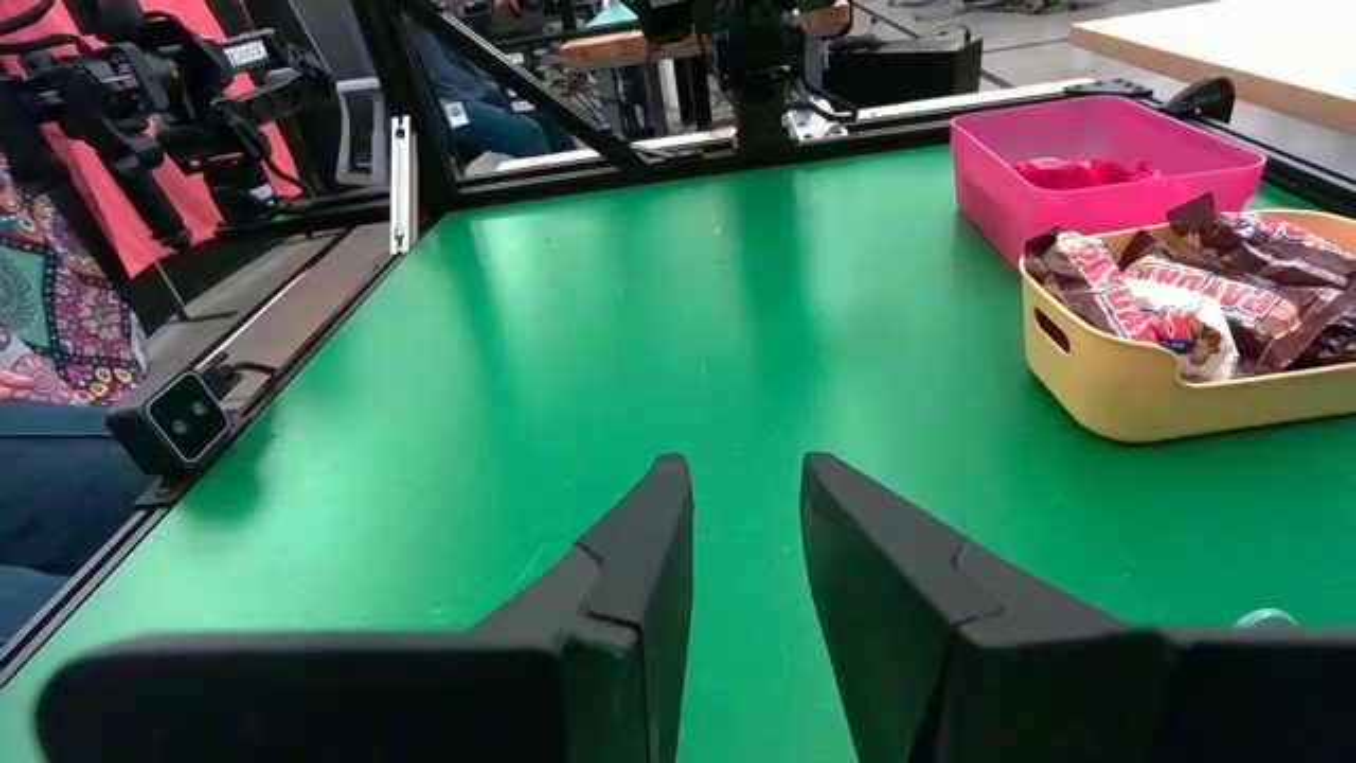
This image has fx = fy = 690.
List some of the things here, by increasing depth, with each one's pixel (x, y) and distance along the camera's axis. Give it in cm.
- brown candy bag: [1335, 344], 27.9 cm
- brown candy bag: [1272, 327], 28.0 cm
- yellow plastic bin: [1123, 391], 28.5 cm
- brown candy bag: [1278, 253], 30.4 cm
- brown candy bag: [1077, 270], 30.8 cm
- black camera: [179, 424], 38.8 cm
- pink plastic bin: [1007, 210], 44.3 cm
- red cloth: [1049, 174], 46.8 cm

